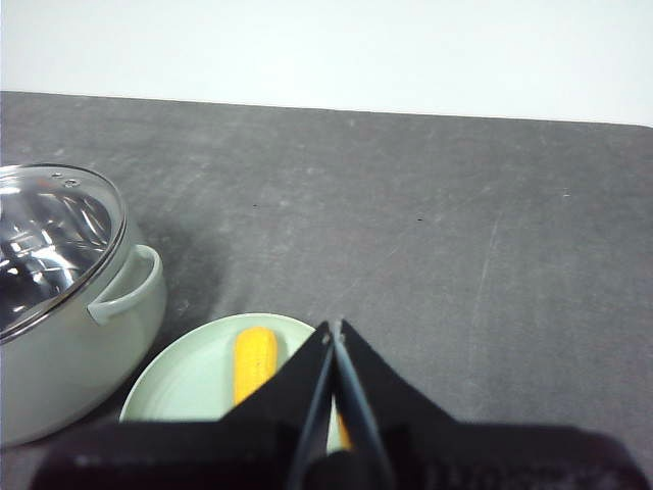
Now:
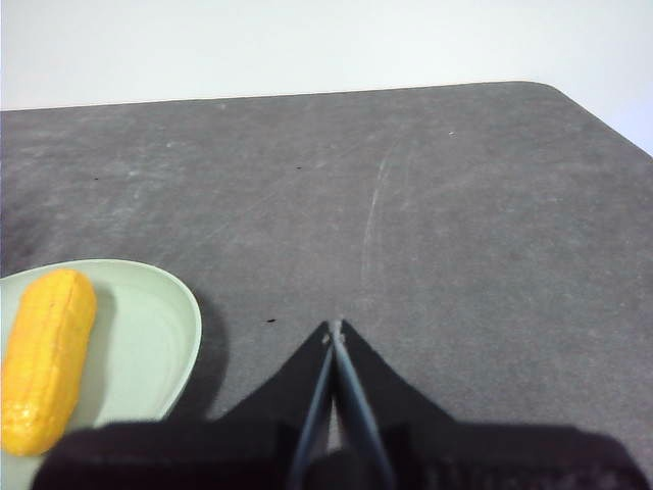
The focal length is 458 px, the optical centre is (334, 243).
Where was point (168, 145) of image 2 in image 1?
[309, 171]
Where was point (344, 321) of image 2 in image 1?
[453, 400]
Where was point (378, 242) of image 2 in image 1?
[484, 323]
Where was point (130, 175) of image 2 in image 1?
[281, 205]
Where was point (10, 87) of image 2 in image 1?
[171, 80]
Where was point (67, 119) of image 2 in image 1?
[220, 122]
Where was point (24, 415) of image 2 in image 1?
hidden
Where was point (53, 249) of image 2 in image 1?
[234, 282]
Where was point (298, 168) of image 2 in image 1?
[419, 221]
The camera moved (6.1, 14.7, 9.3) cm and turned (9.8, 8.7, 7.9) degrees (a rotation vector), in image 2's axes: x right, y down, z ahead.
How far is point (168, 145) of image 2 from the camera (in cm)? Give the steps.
Same point in image 1: (309, 171)
Lens distortion: small
With the camera's turn undone = (309, 171) rotated by (-9.8, -8.7, -7.9) degrees = (234, 258)
Disparity in y = 258 − 145 = 113 px
Pixels from centre = 258 − 243 = 15 px
Depth = (focal length × move down − pixels from centre × move ahead) ÷ disparity = (458 × 14.7 − 15 × 9.3) ÷ 113 = (6732.6 − 139.5) ÷ 113 = 6593.1 ÷ 113 = 58.3 cm
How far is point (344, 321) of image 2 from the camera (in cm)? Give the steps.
Same point in image 1: (453, 400)
Lens distortion: small
With the camera's turn undone = (453, 400) rotated by (-9.8, -8.7, -7.9) degrees = (414, 473)
Disparity in y = 473 − 321 = 152 px
Pixels from centre = 473 − 243 = 230 px
Depth = (focal length × move down − pixels from centre × move ahead) ÷ disparity = (458 × 14.7 − 230 × 9.3) ÷ 152 = (6732.6 − 2139) ÷ 152 = 4593.6 ÷ 152 = 30.2 cm
